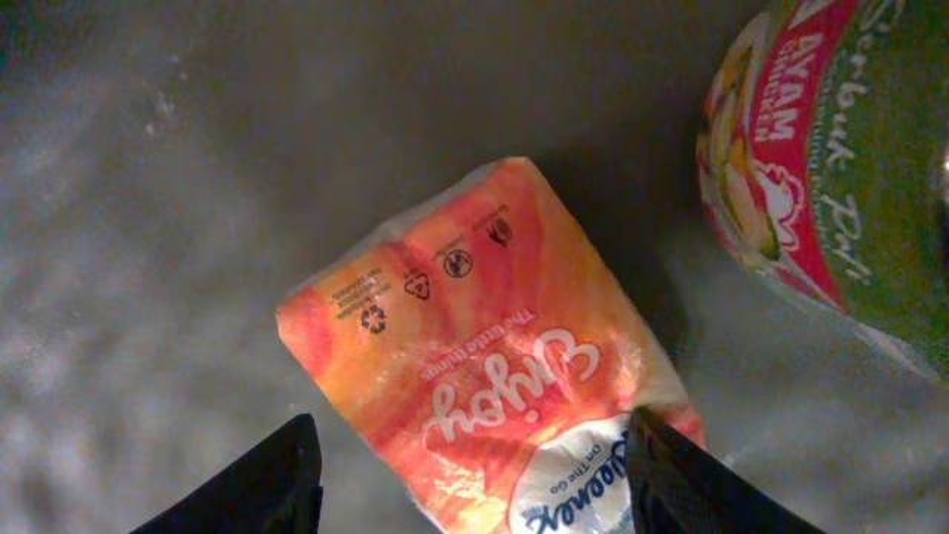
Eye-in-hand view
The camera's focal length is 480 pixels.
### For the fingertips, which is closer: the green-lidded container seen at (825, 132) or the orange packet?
orange packet

